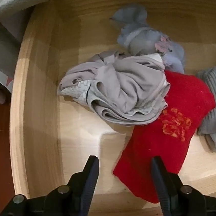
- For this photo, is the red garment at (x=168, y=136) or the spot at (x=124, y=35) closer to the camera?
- the red garment at (x=168, y=136)
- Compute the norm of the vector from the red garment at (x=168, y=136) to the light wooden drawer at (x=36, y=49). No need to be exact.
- 15 cm
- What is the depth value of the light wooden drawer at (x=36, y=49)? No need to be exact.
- 14 cm
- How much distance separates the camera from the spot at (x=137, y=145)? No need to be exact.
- 13 cm
